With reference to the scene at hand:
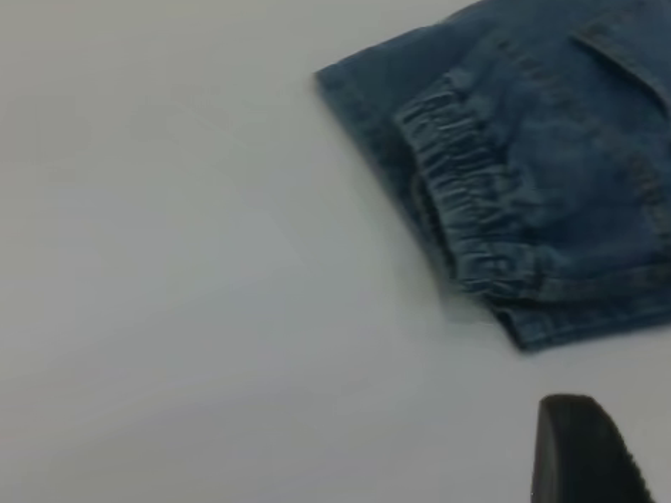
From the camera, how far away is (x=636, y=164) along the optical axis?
0.474 metres

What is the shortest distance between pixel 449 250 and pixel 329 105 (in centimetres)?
14.1

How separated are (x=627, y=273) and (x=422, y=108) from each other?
15.3cm

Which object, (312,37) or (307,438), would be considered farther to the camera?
(312,37)

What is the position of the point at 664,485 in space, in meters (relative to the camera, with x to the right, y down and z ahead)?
(0.162, 0.115, 0.426)

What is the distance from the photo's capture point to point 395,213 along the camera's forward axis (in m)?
0.515

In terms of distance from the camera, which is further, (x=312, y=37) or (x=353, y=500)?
(x=312, y=37)

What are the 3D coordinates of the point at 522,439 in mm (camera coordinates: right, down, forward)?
(94, 95, 437)

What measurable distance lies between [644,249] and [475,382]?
11.4cm

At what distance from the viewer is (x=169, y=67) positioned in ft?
1.898

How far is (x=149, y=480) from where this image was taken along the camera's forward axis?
0.421 m

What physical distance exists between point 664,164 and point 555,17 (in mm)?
139

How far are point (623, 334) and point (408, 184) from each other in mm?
149

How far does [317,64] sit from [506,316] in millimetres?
221

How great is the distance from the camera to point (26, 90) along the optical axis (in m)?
0.564

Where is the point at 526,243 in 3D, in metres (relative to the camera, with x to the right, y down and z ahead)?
(0.102, -0.004, 0.464)

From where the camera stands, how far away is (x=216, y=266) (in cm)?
49.1

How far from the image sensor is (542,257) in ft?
1.510

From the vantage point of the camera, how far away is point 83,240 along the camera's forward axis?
1.636 ft

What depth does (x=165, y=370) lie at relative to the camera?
17.88 inches
